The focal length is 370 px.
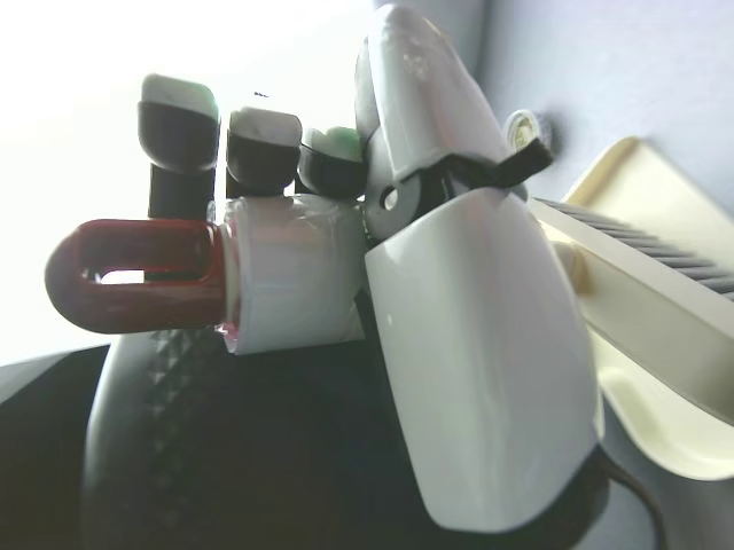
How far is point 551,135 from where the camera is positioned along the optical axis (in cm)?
26.6

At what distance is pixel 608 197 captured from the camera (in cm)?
22.6

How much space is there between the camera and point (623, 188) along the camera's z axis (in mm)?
215
